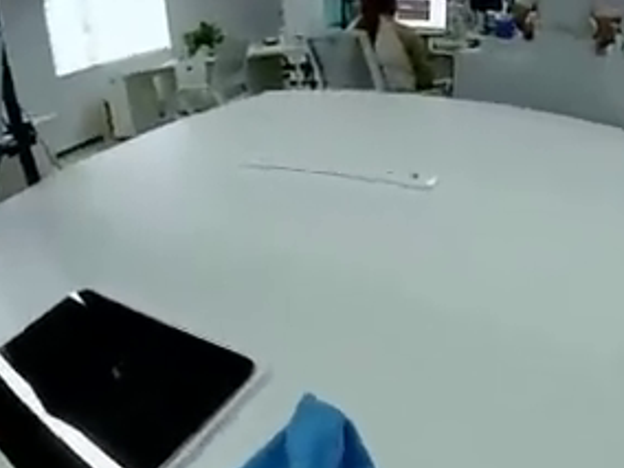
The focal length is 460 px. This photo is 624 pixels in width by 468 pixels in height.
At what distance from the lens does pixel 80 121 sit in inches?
170.38

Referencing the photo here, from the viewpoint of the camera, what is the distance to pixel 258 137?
2.708 ft

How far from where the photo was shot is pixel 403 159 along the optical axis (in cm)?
65.2

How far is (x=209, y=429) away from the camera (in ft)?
0.778

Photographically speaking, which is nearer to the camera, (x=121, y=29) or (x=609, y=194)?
(x=609, y=194)

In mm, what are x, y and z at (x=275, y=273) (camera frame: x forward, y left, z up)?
(393, 31, -34)

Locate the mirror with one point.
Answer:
[106,394]

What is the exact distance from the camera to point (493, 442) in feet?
0.710

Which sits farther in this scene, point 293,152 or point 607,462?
point 293,152

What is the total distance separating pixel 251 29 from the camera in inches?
223.15

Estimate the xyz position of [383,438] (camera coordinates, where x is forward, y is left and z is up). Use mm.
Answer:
(228, -39, -108)

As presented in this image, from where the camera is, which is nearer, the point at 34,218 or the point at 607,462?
the point at 607,462

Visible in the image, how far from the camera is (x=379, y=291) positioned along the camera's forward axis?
35.7cm

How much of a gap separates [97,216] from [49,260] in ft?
0.364

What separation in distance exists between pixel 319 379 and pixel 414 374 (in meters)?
0.059

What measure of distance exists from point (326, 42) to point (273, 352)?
88.12 inches

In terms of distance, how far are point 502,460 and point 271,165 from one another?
529mm

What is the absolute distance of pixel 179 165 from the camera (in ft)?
2.354
